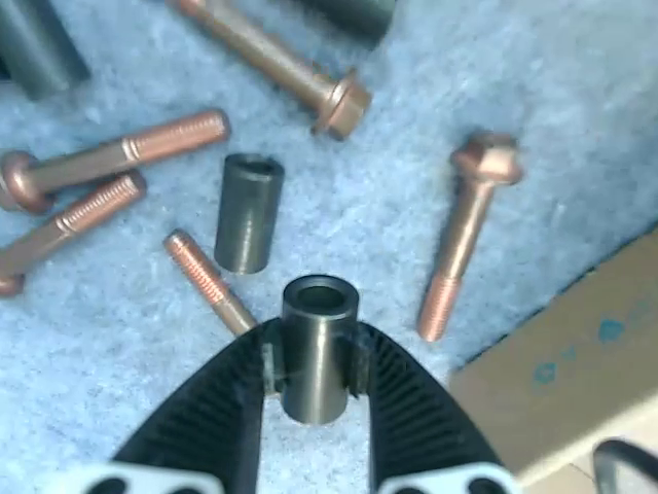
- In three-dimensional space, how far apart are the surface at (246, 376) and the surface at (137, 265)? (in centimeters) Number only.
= 9
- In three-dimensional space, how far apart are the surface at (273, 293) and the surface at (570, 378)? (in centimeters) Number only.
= 10
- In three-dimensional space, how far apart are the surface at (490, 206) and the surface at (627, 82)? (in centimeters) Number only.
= 5
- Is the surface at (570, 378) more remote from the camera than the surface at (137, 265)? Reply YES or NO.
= NO
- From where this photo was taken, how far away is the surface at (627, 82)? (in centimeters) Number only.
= 12
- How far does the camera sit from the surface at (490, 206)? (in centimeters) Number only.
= 15
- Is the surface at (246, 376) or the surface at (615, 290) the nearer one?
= surface at (246, 376)
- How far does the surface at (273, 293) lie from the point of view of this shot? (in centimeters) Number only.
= 17
